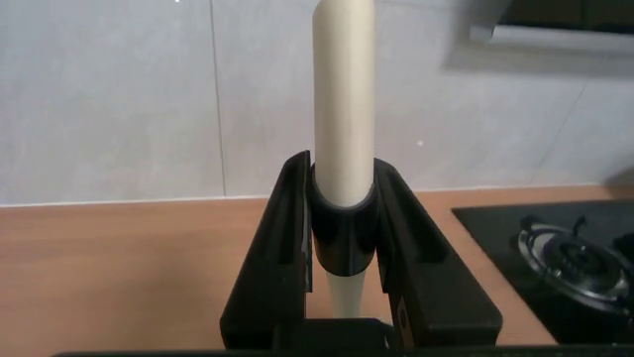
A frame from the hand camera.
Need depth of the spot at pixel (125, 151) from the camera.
61.5 centimeters
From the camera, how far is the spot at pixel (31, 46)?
48.4 centimeters
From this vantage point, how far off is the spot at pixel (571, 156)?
83.2 centimeters
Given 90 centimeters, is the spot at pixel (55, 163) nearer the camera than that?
yep
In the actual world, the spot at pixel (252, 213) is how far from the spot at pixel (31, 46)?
45.4 centimeters
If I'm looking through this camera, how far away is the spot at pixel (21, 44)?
48.0 centimeters
